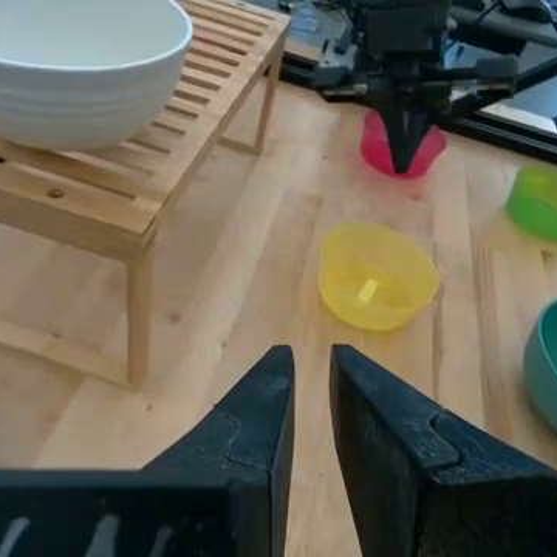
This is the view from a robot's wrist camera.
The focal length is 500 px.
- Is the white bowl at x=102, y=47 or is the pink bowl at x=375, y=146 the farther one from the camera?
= pink bowl
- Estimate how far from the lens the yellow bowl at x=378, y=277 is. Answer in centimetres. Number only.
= 53
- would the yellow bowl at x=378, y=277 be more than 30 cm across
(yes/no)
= no
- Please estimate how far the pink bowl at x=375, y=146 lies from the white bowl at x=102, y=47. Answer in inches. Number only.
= 17
